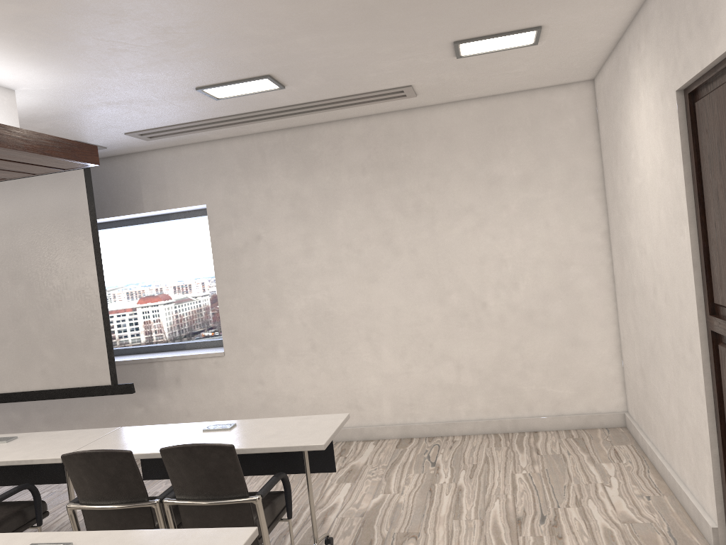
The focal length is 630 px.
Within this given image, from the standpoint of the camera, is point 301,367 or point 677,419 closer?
point 677,419

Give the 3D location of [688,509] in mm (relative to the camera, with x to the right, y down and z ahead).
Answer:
(1875, 1363, 3618)

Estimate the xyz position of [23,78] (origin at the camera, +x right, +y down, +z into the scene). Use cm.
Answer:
(-195, -111, 360)

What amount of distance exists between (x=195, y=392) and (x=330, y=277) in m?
1.77

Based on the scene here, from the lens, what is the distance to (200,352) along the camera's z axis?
620 cm

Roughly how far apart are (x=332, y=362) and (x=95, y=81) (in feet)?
10.3

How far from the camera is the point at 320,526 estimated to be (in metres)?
4.04

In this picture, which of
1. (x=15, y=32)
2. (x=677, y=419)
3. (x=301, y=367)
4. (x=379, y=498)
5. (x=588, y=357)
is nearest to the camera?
(x=15, y=32)

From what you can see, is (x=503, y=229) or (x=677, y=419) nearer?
(x=677, y=419)

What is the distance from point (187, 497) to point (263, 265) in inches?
123

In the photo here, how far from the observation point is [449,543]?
361cm

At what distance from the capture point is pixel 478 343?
18.2ft

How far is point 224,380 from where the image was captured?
238 inches

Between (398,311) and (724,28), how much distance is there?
3642 millimetres

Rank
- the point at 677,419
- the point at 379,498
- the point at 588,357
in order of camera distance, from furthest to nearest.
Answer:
the point at 588,357 > the point at 379,498 > the point at 677,419

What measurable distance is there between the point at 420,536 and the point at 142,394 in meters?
3.56

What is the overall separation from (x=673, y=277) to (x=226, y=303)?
3.94 metres

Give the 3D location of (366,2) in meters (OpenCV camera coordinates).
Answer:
(0.02, -1.32, 3.07)

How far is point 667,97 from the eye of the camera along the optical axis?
328 cm

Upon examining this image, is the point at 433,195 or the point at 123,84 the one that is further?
the point at 433,195

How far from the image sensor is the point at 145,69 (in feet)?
12.1

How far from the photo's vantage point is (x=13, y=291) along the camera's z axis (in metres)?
5.74

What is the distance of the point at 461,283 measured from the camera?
5.56 m
